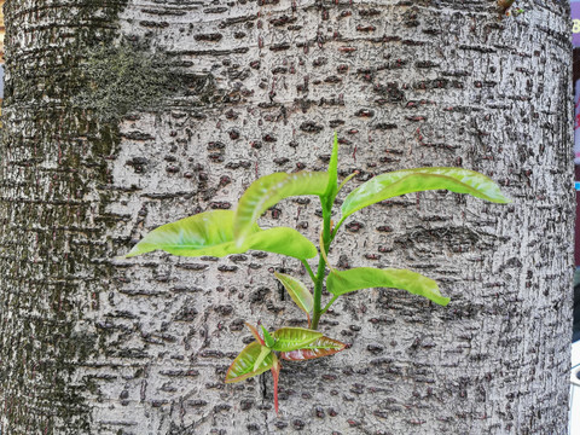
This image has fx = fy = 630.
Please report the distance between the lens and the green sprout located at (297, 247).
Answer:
Roughly 316 millimeters.
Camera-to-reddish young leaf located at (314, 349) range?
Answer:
Roughly 356 millimeters.
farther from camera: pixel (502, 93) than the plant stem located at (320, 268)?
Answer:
Yes.
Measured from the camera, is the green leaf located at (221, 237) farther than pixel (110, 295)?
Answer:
No.
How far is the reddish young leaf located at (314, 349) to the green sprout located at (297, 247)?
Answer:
Roughly 72 millimeters.
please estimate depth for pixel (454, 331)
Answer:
Roughly 398 millimeters.
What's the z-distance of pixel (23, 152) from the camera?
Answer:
Roughly 429 millimeters.
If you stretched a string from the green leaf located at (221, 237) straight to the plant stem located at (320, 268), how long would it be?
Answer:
Roughly 62 millimeters.
